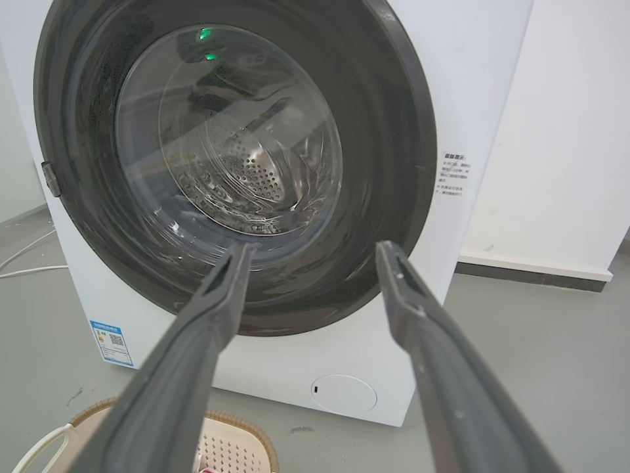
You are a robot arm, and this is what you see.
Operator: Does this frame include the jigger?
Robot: no
